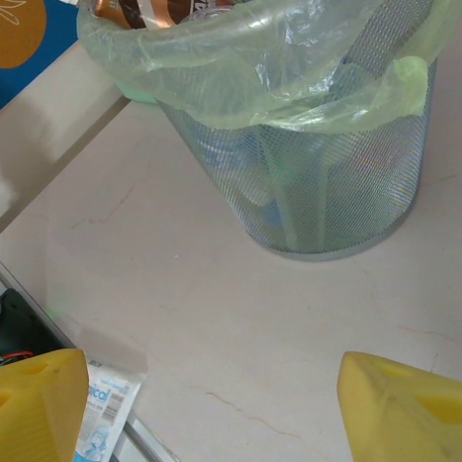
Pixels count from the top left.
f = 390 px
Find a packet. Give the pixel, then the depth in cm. [99, 420], 40.1 centimeters
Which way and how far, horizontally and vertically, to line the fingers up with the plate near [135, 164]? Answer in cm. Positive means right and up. no plate in view
